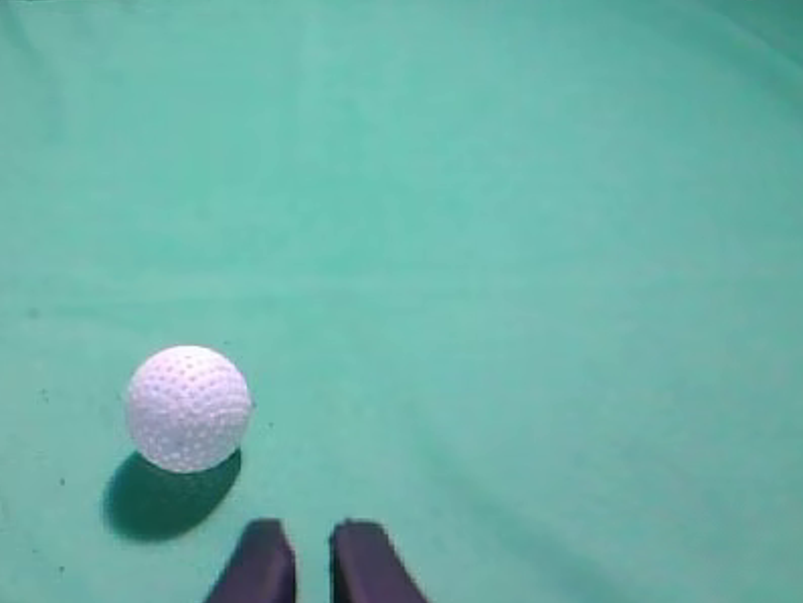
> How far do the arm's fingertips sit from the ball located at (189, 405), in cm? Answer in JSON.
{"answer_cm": 18}
